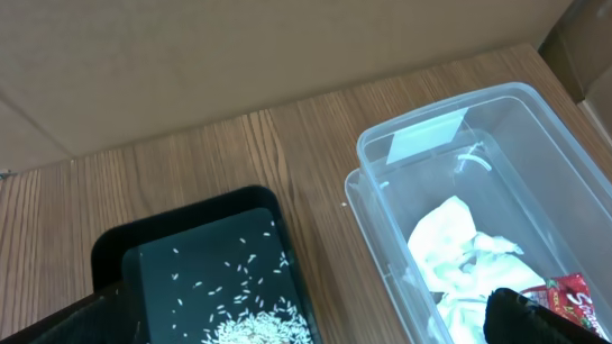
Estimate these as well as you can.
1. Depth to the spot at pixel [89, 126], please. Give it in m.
The spot at pixel [89, 126] sits about 0.408 m away.
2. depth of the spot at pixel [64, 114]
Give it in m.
Approximately 0.381 m.
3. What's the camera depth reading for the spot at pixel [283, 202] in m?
Maybe 0.418 m.
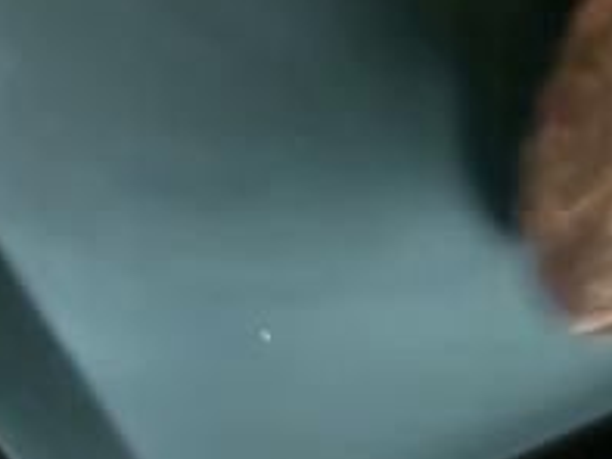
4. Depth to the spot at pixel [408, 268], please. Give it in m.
The spot at pixel [408, 268] sits about 0.183 m away.
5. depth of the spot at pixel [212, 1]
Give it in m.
Approximately 0.166 m.
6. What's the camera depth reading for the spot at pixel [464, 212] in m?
Maybe 0.179 m.
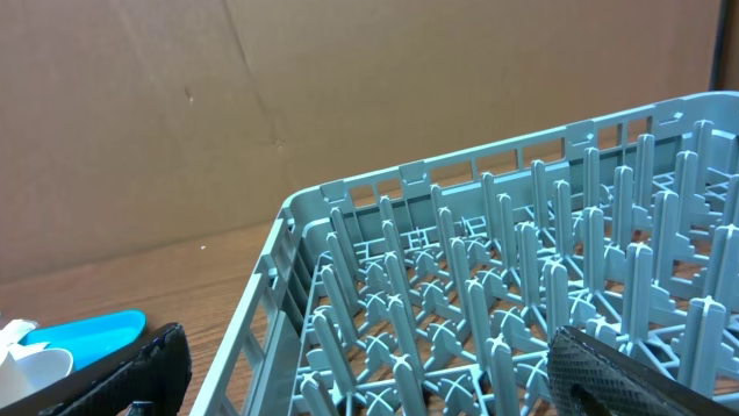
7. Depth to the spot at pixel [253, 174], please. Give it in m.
The spot at pixel [253, 174] sits about 0.608 m away.
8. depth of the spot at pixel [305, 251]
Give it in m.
Approximately 0.432 m.
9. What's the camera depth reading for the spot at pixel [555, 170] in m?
Maybe 0.422 m.
